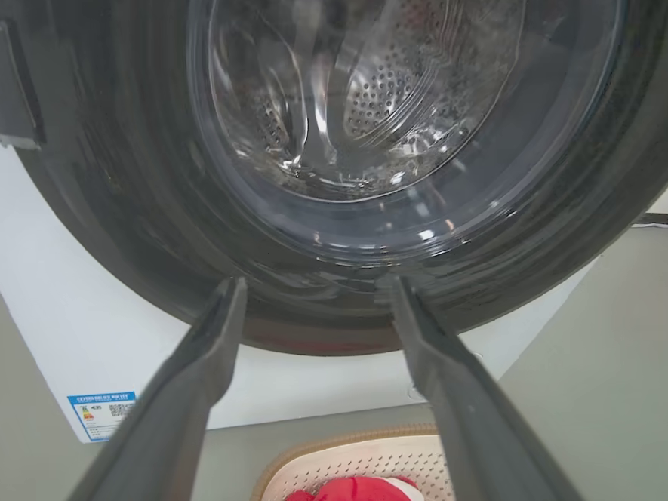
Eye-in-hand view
I'd like to know the distance between the surface at (x=595, y=110) and the surface at (x=663, y=390). Measure in centimetres. Number only.
Answer:
64.7
Looking at this photo, what's the depth of the surface at (x=595, y=110) in centimetres? Number only.
Answer:
28.1
What's the camera depth reading for the surface at (x=105, y=182) in centimetres? Number only.
Answer:
22.1
